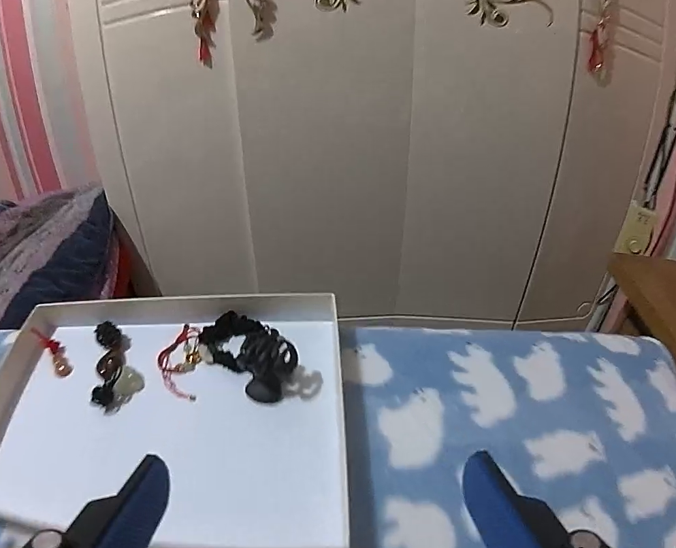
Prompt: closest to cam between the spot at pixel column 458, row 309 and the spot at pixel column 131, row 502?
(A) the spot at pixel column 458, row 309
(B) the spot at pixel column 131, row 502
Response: (B)

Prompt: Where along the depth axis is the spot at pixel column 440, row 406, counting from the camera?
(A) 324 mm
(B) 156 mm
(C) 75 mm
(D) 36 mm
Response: (A)

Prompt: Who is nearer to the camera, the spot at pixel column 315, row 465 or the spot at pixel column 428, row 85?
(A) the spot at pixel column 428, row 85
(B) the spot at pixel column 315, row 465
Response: (B)

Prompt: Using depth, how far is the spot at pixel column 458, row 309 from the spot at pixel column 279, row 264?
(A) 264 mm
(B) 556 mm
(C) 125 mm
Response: (B)

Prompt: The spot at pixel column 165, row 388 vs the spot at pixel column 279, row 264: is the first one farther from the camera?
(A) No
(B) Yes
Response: (A)

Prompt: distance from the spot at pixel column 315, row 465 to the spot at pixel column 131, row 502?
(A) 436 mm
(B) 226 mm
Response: (B)

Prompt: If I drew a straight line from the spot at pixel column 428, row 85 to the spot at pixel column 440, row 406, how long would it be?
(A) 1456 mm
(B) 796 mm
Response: (B)

